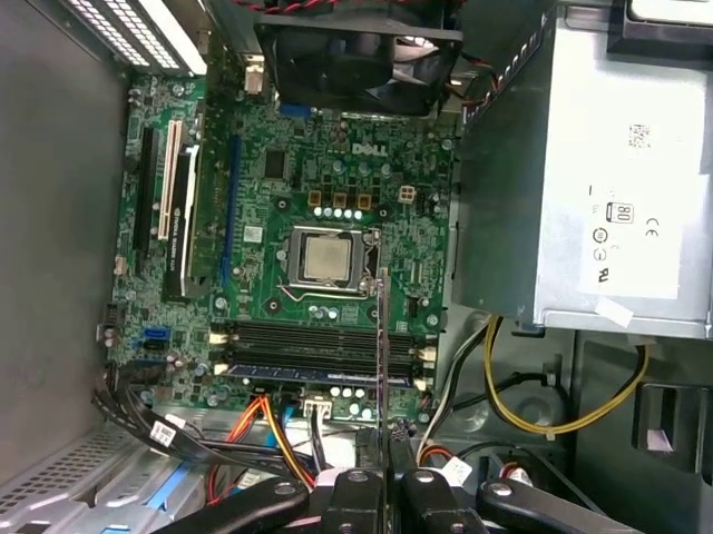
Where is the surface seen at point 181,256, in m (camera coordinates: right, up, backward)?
(-0.101, 0.010, -0.255)

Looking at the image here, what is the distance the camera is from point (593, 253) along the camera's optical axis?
189mm

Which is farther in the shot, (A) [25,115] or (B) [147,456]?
(B) [147,456]

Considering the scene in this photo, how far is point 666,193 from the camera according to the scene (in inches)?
7.45

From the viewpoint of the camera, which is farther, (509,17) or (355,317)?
(355,317)

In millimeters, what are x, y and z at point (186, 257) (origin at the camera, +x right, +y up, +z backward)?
(-98, 9, -255)

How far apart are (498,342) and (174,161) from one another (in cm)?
27.4

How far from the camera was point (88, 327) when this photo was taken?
11.89 inches

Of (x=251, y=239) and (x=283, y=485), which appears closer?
(x=283, y=485)

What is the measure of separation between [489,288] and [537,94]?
0.10 m

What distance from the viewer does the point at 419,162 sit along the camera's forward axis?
1.083 ft

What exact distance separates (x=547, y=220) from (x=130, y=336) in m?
0.29

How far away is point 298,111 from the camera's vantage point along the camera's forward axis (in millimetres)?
325

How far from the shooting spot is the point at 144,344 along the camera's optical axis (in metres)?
0.32

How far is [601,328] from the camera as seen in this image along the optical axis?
0.19 metres

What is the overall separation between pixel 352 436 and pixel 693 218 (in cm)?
25.1

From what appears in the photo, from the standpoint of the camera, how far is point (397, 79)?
24.6cm

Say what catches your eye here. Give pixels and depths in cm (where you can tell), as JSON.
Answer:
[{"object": "processor socket", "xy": [326, 258], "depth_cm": 32.1}, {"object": "bluish stick", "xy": [301, 369], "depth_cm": 31.7}, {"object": "ram", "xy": [384, 334]}]
